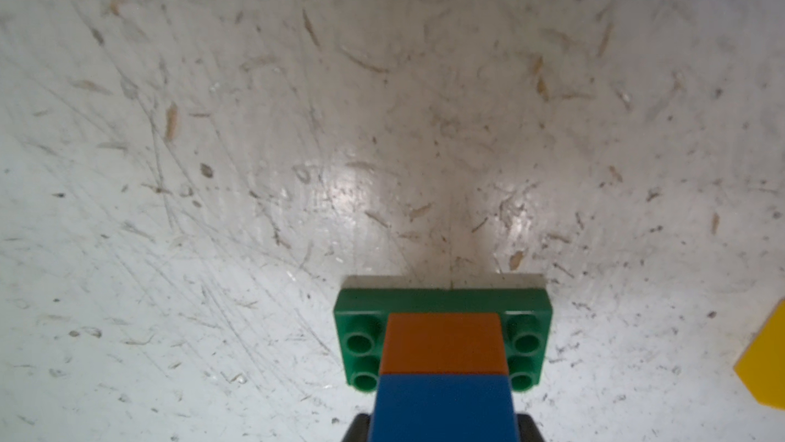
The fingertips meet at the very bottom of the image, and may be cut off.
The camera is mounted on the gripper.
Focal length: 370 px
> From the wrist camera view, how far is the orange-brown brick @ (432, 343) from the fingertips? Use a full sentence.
Right now, the orange-brown brick @ (432, 343) is 2.3 cm from the gripper tips.
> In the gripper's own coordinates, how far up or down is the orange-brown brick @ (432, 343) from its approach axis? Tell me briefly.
You'd move 2.1 cm up.
